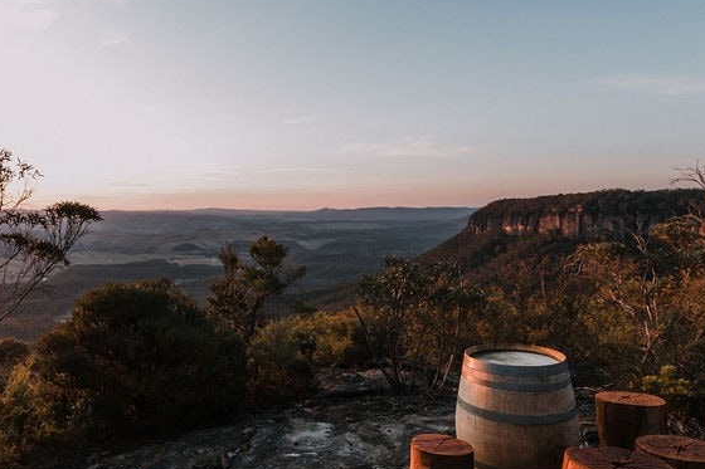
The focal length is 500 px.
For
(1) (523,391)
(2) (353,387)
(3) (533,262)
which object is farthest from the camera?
(3) (533,262)

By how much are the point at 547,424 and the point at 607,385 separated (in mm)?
5046

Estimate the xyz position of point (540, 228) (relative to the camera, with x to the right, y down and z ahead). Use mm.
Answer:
(23471, -278, 71674)

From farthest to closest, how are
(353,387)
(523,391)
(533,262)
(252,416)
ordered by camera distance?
(533,262) > (353,387) > (252,416) > (523,391)

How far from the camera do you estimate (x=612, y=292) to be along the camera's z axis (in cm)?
1050

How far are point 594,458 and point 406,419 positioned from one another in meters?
3.52

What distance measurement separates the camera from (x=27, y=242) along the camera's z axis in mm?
9156

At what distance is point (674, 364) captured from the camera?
7138mm

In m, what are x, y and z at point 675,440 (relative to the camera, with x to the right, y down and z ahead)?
(2.25, 1.52, 4.00)

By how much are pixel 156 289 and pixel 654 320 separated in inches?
321

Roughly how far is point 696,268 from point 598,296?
2.10m

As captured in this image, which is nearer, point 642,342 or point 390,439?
point 390,439

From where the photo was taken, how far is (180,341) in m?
6.70

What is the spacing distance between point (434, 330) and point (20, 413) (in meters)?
6.60

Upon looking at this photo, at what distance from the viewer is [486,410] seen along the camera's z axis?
409 cm

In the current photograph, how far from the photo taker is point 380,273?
8.83 meters

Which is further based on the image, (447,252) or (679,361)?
(447,252)

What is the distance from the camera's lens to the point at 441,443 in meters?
3.72

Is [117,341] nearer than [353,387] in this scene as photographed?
Yes

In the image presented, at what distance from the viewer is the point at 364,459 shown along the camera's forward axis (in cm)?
533

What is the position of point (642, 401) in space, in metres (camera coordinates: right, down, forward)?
(2.37, 1.46, 4.68)

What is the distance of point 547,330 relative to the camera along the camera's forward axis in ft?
33.4

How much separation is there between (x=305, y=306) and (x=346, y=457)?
29.1 ft
